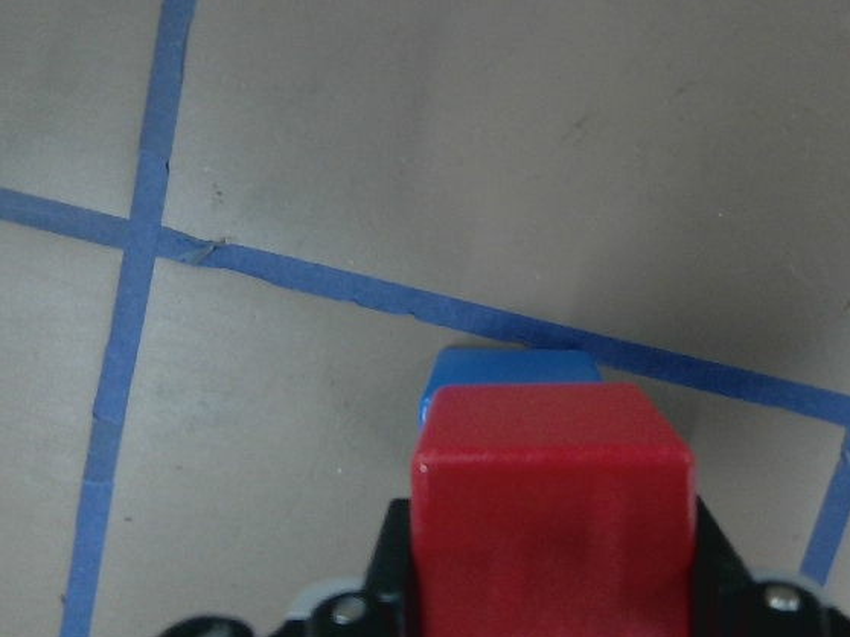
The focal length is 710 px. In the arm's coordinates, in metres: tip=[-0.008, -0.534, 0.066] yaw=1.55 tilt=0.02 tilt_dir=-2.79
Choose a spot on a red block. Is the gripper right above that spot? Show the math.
Red block: at (553, 508)
Going straight down, the gripper lands at: (542, 534)
Offset right in the picture ≈ 0.000 m
Offset up in the picture ≈ 0.019 m
Picture right, in the arm's axes = (cos(yaw), sin(yaw)) = (cos(1.55), sin(1.55)) = (0.021, 1.000)
Picture up, in the arm's axes = (-sin(yaw), cos(yaw)) = (-1.000, 0.021)
Move = offset right · picture right + offset up · picture up = 0.000 · (0.021, 1.000) + 0.019 · (-1.000, 0.021) = (-0.019, 0.000) m
Goal = tip + move = (-0.008, -0.534) + (-0.019, 0.000) = (-0.027, -0.534) m
Length of the move = √((-0.019)² + 0.000²) = 0.019 m
Lined up (within 0.02 m)? 0.019 < 0.02, so yes
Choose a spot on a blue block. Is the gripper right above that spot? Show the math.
Blue block: at (459, 366)
Going straight down, the gripper lands at: (542, 534)
Offset right in the picture ≈ -0.022 m
Offset up in the picture ≈ 0.028 m
Picture right, in the arm's axes = (cos(yaw), sin(yaw)) = (cos(1.55), sin(1.55)) = (0.021, 1.000)
Picture up, in the arm's axes = (-sin(yaw), cos(yaw)) = (-1.000, 0.021)
Move = offset right · picture right + offset up · picture up = -0.022 · (0.021, 1.000) + 0.028 · (-1.000, 0.021) = (-0.028, -0.021) m
Goal = tip + move = (-0.008, -0.534) + (-0.028, -0.021) = (-0.036, -0.555) m
Length of the move = √((-0.028)² + (-0.021)²) = 0.035 m
Lined up (within 0.02 m)? 0.035 ≥ 0.02, so no
